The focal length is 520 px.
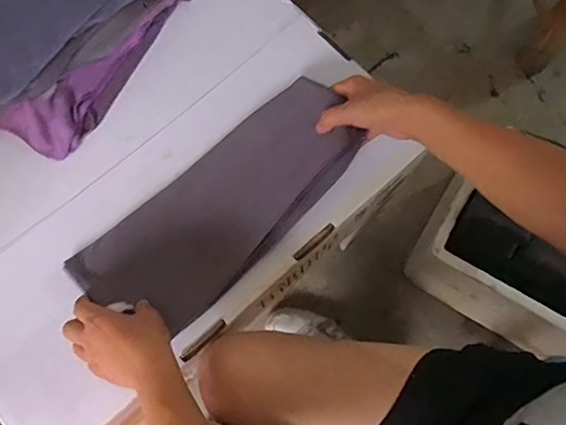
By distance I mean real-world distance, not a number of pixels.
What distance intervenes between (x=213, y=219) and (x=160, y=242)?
69mm

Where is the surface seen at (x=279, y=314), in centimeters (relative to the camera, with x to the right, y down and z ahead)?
(-0.6, 17.9, 91.6)

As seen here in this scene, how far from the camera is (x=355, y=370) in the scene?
1.747 feet

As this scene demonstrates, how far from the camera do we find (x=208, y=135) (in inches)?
26.47

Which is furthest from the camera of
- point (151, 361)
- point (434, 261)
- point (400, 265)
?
point (400, 265)

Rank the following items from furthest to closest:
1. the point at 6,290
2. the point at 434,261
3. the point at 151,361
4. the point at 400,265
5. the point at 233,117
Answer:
1. the point at 400,265
2. the point at 434,261
3. the point at 233,117
4. the point at 6,290
5. the point at 151,361

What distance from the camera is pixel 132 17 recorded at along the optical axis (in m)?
0.655

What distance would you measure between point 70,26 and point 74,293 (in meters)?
0.303

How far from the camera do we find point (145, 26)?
678 millimetres

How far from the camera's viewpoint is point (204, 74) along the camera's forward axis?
2.289ft

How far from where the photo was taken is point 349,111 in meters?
0.563

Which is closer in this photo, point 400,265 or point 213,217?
point 213,217

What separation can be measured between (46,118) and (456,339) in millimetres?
787

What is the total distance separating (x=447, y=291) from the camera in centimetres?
88.9

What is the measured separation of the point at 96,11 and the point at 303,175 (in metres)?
0.307

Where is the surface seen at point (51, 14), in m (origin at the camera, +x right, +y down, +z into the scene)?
(-0.257, -0.219, 0.578)

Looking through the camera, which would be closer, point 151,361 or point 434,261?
point 151,361

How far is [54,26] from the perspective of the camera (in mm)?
584

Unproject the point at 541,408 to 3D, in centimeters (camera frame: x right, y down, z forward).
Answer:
(16.2, 12.3, 32.7)

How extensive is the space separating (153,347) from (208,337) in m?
0.102

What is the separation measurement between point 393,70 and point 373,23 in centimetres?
10.9

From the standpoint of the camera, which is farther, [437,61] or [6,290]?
[437,61]

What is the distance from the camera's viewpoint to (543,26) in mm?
1092
